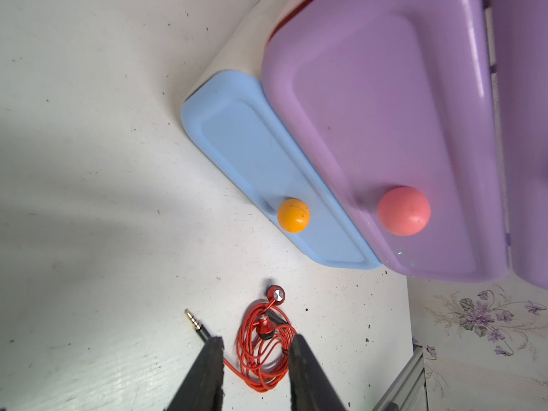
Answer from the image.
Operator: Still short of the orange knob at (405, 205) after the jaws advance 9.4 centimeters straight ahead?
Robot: Nope
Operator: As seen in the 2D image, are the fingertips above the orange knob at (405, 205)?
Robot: Nope
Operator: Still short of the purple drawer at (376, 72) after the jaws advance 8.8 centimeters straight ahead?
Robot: Nope
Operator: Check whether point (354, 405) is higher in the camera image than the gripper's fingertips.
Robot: Nope
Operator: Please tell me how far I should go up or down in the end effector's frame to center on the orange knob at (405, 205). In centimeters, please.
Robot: up 3.6
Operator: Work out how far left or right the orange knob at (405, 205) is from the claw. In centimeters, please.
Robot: right 7.5
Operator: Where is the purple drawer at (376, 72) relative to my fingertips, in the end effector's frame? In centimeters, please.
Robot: right 4.4; up 9.1; forward 3.8
